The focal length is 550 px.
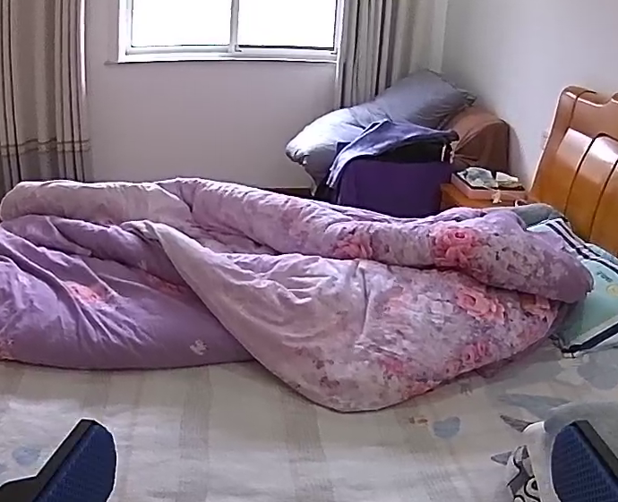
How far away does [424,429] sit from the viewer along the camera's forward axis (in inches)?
41.15

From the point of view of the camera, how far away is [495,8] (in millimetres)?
2662

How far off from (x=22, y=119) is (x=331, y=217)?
8.438 ft

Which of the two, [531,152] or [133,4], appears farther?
[133,4]

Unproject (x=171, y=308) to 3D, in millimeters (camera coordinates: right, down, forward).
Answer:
(-322, 132, 1253)

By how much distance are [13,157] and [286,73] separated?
1.85 meters

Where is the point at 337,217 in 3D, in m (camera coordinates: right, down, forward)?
(0.078, -0.092, 1.527)

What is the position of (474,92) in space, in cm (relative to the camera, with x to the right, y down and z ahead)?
(95.0, -92.7, 300.3)

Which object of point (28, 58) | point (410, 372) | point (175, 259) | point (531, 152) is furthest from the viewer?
point (28, 58)

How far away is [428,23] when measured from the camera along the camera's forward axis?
3.31 metres

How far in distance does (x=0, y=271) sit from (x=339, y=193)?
160.8cm

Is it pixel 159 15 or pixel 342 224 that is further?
pixel 159 15

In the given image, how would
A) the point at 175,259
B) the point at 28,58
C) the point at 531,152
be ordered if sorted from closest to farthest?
the point at 175,259 < the point at 531,152 < the point at 28,58

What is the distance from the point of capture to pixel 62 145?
3.20m

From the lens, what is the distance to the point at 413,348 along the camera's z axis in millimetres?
1136

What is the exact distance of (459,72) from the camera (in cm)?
316.4

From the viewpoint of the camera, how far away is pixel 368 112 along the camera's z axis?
2981 mm

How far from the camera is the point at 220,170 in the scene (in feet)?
11.53

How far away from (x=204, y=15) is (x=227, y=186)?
204.7 cm

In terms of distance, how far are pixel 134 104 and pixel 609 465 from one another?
3.54 m

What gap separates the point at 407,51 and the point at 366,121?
0.82 m

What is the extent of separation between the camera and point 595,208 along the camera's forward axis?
5.624ft

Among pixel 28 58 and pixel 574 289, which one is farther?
pixel 28 58
